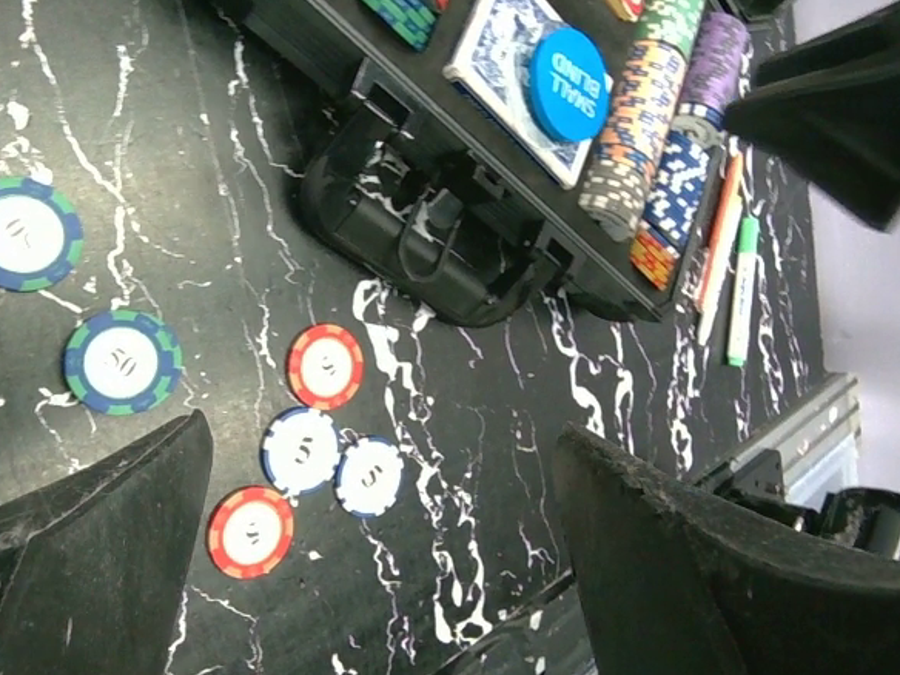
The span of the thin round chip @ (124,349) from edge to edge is 42 mm.
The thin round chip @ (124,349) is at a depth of 251 mm.
